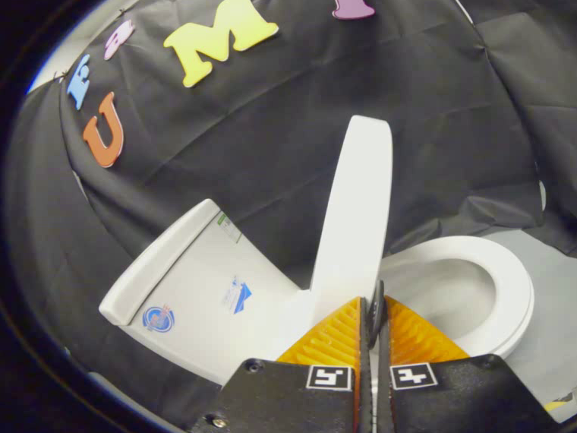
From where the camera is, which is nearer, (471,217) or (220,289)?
(220,289)

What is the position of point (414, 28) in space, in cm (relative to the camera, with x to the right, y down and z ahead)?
(34.5, -73.4, 49.5)

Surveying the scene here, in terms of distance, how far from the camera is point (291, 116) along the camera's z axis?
0.79 metres

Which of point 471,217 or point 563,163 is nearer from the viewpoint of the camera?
point 563,163

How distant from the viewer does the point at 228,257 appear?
0.47 meters

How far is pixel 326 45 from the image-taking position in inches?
24.40

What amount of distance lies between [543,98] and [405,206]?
0.73m

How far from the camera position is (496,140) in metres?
0.59

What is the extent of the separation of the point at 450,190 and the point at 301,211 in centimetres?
62.5

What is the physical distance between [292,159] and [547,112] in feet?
2.85

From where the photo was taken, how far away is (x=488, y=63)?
0.42 m

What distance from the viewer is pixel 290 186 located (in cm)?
93.7

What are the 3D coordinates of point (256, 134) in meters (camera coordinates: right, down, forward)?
(-0.132, -0.326, 0.834)

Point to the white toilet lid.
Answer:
(357, 213)

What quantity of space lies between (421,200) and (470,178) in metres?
0.23

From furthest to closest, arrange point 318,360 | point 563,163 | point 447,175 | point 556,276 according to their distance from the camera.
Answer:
point 447,175
point 556,276
point 563,163
point 318,360

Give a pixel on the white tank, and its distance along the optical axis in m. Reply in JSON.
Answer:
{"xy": [197, 289], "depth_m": 0.362}

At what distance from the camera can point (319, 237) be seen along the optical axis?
3.475 feet

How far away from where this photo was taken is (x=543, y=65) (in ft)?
0.71
